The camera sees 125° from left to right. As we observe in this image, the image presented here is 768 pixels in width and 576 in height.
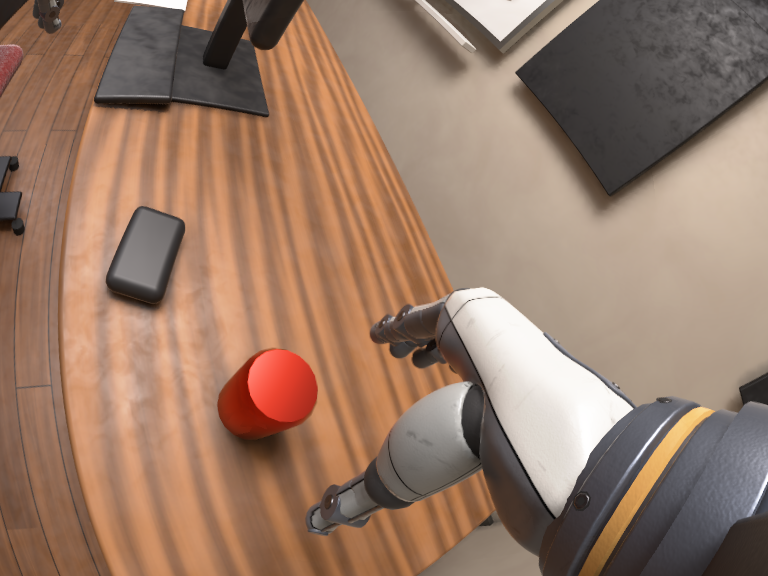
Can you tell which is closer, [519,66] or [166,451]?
[166,451]

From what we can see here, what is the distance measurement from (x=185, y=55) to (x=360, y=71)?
1.537 metres

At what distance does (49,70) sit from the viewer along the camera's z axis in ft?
3.203

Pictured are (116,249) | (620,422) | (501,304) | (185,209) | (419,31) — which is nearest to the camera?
(620,422)

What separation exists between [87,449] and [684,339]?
4.427ft

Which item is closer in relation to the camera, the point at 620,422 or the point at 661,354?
the point at 620,422

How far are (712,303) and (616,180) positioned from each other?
490 mm

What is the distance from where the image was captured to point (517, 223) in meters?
1.235

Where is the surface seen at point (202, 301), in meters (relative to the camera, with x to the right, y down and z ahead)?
(-0.233, 0.017, 0.411)

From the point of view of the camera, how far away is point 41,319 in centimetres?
72.7

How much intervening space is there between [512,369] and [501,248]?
1.287 meters

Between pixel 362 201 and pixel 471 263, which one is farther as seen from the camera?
pixel 471 263

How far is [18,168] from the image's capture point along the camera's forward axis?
0.789m

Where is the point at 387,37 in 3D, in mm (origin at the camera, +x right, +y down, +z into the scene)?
(20, -1438, 1673)

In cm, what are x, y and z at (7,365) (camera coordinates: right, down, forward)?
(-111.6, 23.0, 59.4)

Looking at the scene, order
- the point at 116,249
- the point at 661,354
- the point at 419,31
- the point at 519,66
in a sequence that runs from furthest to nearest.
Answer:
the point at 419,31 → the point at 519,66 → the point at 661,354 → the point at 116,249

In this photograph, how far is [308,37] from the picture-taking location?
99.6 cm

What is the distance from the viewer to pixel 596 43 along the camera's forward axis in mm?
850

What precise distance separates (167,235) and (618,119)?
1.214m

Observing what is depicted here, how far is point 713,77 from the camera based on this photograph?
58.4 centimetres

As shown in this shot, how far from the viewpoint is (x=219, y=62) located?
1.992ft

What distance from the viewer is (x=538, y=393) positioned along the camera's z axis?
0.248ft

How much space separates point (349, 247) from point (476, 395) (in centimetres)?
54.7
